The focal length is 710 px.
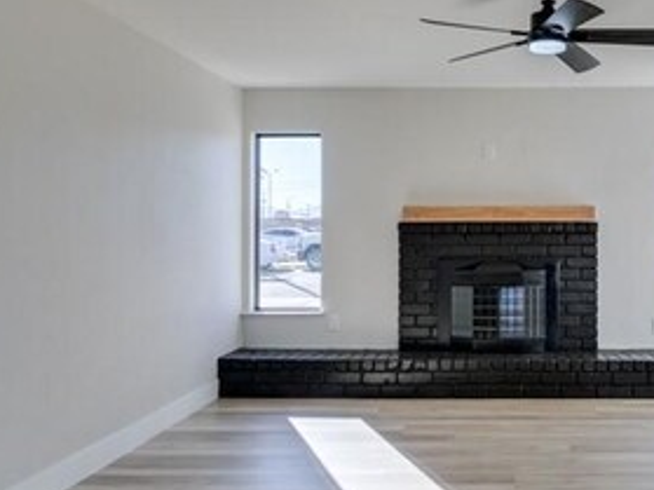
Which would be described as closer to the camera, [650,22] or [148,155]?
[650,22]

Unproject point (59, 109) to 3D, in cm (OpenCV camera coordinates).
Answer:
(-120, -65, 367)

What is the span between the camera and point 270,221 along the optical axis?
238 inches

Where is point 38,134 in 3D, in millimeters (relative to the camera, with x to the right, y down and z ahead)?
(-1231, -502, 3526)

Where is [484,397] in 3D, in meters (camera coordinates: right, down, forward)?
(1.18, 1.13, 5.16)

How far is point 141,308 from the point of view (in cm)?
446

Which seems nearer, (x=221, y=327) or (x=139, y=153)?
(x=139, y=153)

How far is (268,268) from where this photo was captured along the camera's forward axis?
609 centimetres

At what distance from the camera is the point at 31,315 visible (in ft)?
11.5

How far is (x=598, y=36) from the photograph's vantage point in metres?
2.93

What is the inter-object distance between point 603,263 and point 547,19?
298cm

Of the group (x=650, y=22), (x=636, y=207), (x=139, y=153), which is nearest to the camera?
(x=650, y=22)

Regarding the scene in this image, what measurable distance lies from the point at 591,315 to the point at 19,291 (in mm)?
3839

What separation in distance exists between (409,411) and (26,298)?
8.18 ft

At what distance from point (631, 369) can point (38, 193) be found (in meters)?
3.87

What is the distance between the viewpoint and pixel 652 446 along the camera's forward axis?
3744 mm

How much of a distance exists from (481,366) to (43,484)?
2.84 metres

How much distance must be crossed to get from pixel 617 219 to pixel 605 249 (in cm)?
26

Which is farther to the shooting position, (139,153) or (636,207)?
(636,207)

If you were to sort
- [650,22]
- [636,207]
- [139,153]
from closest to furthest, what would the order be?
[650,22]
[139,153]
[636,207]

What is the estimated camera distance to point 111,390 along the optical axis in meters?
4.18

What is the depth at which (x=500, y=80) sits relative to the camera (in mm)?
5137

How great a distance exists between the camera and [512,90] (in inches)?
214
